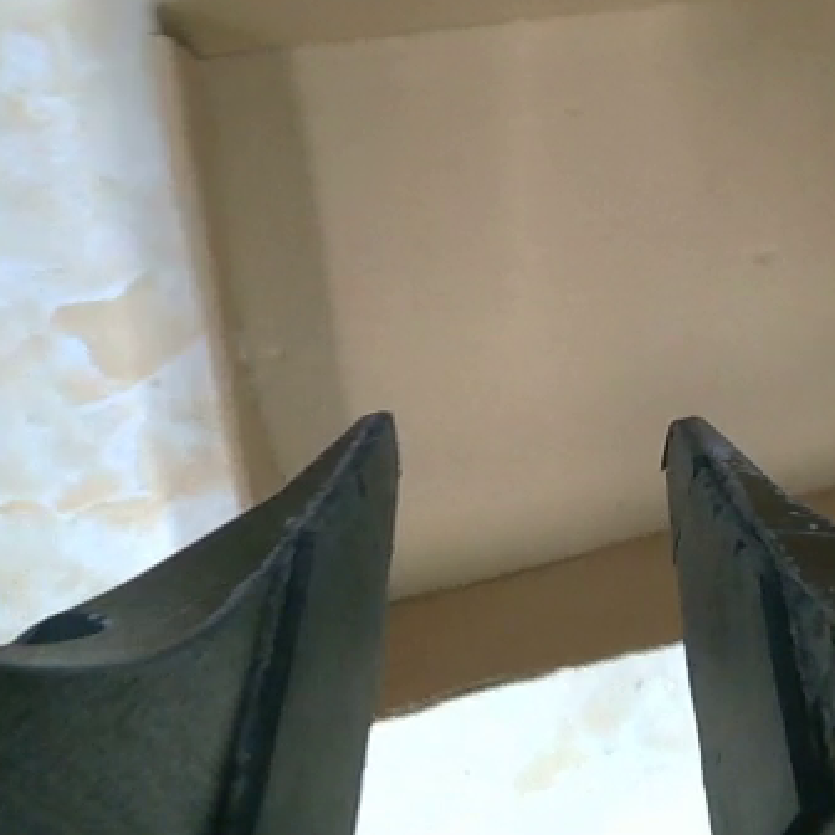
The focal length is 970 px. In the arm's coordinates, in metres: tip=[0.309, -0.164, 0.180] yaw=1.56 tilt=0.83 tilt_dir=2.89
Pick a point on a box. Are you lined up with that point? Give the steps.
Box: at (600, 53)
Spot straight below the gripper: (421, 341)
Gap right in the picture ≈ 0.058 m
Gap up in the picture ≈ 0.092 m
Picture right, in the arm's axes = (cos(yaw), sin(yaw)) = (cos(1.56), sin(1.56)) = (0.011, 1.000)
Picture up, in the arm's axes = (-sin(yaw), cos(yaw)) = (-1.000, 0.011)
Move = gap right · picture right + gap up · picture up = 0.058 · (0.011, 1.000) + 0.092 · (-1.000, 0.011) = (-0.091, 0.059) m
Goal = tip + move = (0.309, -0.164) + (-0.091, 0.059) = (0.218, -0.105) m
Length of the move = √((-0.091)² + 0.059²) = 0.108 m
Lined up (within 0.02 m)? 0.108 ≥ 0.02, so no
